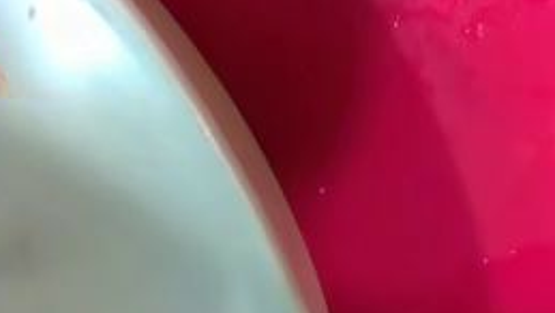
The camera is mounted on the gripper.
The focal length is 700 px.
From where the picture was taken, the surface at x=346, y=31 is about 8 centimetres away.
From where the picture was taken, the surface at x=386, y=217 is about 8 centimetres away.
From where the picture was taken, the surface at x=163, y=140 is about 9 centimetres away.
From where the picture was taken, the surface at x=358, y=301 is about 9 centimetres away.
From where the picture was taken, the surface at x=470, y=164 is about 8 centimetres away.
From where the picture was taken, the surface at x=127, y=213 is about 9 centimetres away.
